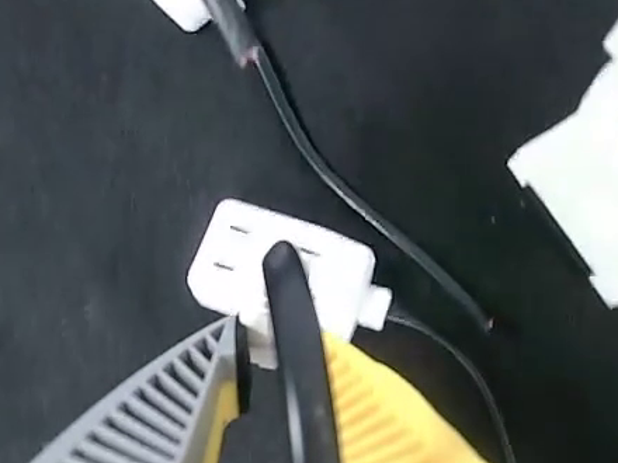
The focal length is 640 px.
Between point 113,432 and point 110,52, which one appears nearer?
point 113,432

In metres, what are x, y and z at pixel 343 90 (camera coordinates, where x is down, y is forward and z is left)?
(-0.046, 0.207, -0.011)

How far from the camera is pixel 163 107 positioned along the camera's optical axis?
20.9 cm

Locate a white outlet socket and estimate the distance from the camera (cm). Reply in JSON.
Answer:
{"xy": [243, 250], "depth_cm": 17.7}

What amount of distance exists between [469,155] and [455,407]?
7.7cm

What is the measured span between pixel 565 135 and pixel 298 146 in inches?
3.65

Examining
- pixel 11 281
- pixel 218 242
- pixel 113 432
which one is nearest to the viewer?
pixel 113 432

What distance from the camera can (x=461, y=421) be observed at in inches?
7.51

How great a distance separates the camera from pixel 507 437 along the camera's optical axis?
0.622 ft

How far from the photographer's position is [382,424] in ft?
0.329

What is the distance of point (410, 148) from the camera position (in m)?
0.204

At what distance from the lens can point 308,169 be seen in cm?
20.4

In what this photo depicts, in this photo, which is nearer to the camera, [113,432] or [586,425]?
[113,432]

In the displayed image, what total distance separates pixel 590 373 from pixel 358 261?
3.09 inches

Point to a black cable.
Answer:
(306, 397)

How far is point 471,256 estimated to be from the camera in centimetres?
19.8

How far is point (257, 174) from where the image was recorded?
0.669 feet

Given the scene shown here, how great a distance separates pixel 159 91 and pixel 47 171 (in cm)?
4.5

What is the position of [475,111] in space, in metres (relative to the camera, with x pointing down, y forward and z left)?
(-0.038, 0.205, -0.053)
